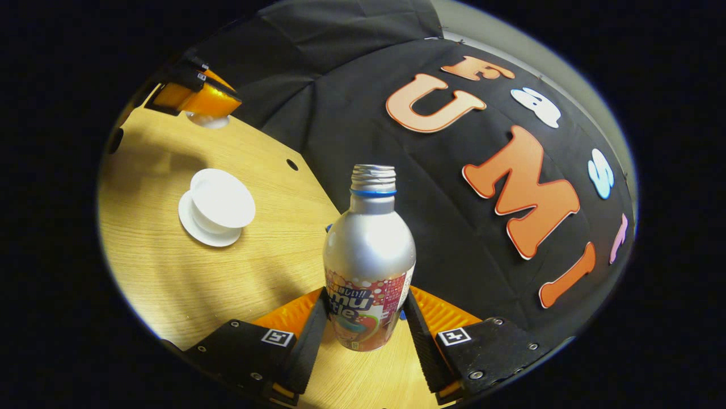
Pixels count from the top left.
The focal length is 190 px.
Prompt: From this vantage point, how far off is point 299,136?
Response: roughly 65.5 cm

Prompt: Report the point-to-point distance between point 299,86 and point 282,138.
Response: roughly 27.3 cm

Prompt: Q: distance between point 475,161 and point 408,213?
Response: roughly 26.1 cm

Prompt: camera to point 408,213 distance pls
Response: roughly 51.5 cm

